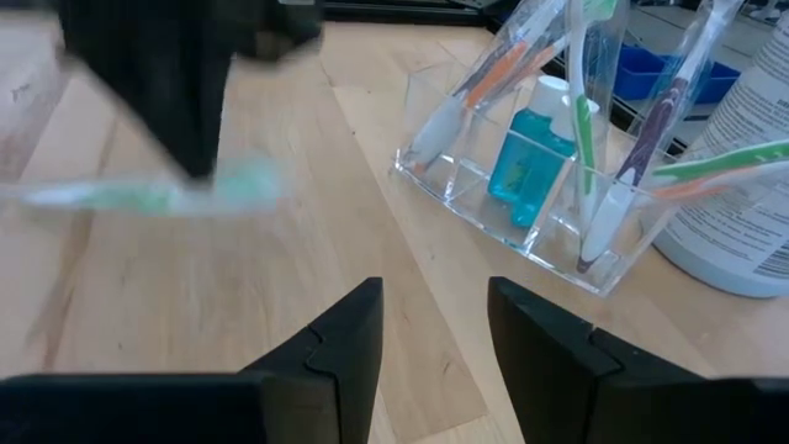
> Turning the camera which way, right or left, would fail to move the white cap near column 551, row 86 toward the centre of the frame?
left
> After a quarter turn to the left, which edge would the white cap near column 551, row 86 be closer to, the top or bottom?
top
